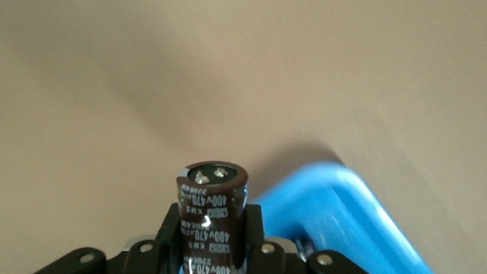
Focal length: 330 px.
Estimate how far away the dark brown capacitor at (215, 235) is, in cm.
13.3
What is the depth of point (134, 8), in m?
0.265
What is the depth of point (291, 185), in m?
0.249
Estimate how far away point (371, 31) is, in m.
0.257
